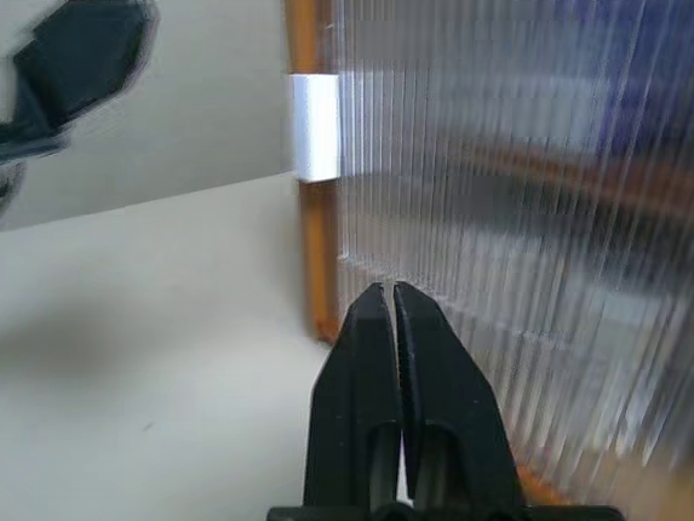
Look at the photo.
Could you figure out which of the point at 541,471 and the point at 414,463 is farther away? The point at 541,471.
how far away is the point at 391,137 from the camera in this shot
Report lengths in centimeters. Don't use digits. Twenty-four centimetres.
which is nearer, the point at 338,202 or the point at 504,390 The point at 504,390.
